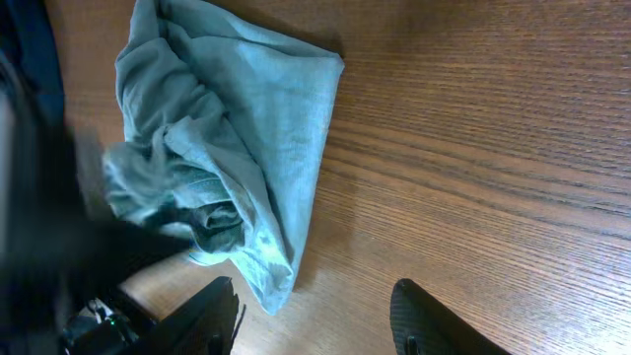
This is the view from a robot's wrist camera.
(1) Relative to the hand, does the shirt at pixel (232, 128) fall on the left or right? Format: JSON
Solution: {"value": "left"}
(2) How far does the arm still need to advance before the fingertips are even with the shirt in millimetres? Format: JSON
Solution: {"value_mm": 154}
